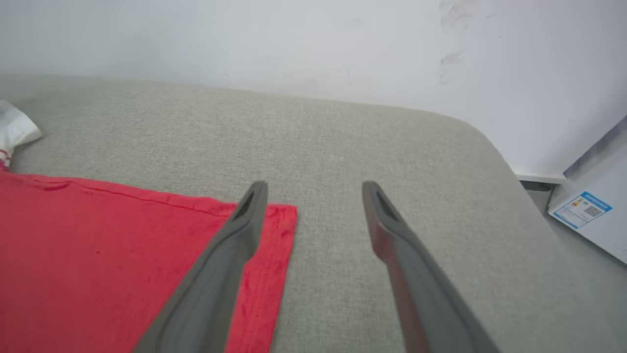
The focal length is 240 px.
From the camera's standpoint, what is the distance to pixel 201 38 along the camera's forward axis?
0.484 meters

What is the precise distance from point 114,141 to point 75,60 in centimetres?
49.5

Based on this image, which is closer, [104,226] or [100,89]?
[104,226]

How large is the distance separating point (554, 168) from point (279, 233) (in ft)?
2.886

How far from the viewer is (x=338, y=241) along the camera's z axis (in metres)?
0.196

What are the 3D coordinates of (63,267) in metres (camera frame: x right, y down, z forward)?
(-0.175, 0.068, 0.160)

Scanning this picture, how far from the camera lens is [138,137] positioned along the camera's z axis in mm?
257

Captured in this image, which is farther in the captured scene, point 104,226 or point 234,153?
point 234,153

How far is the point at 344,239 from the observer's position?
199mm

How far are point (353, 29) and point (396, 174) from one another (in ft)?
1.114

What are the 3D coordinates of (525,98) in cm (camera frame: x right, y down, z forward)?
(48.1, -16.6, 52.3)

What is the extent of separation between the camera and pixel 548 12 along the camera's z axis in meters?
0.404

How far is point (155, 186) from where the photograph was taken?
0.214 m

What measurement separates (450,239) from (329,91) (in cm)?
42.3

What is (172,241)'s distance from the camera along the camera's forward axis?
0.179 metres

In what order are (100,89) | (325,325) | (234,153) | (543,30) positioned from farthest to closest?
(543,30)
(100,89)
(234,153)
(325,325)

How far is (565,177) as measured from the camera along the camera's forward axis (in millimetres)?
689

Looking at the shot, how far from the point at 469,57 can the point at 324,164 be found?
0.433 metres

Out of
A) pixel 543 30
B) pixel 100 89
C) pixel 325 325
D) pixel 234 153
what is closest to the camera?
pixel 325 325

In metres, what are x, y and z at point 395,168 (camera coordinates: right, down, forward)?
(0.091, -0.004, 0.263)

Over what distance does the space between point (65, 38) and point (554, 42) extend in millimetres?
1011

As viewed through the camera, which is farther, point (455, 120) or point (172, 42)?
point (172, 42)

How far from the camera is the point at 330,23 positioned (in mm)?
451
